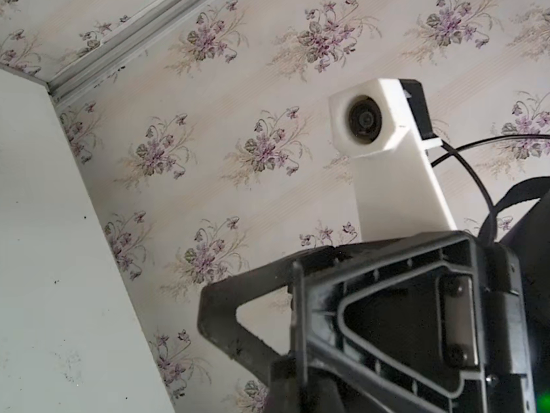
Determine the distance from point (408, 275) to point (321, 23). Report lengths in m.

0.703

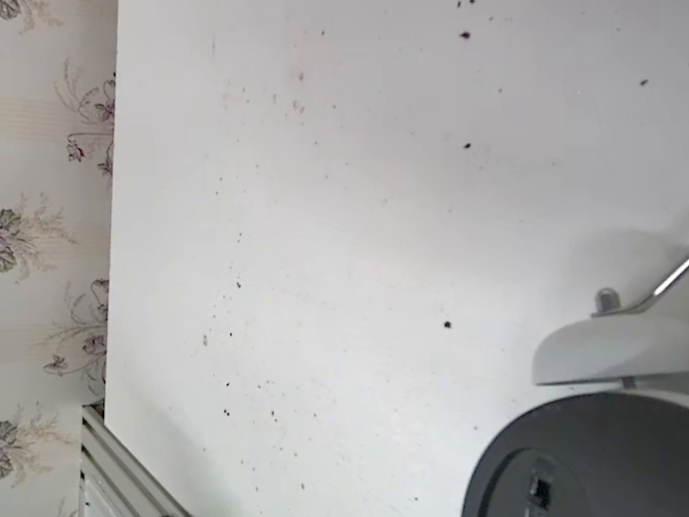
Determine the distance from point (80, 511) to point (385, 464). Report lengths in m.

0.512

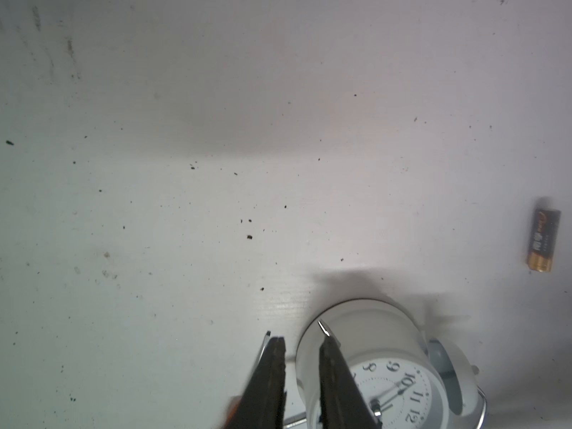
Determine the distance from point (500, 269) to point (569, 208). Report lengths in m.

0.074

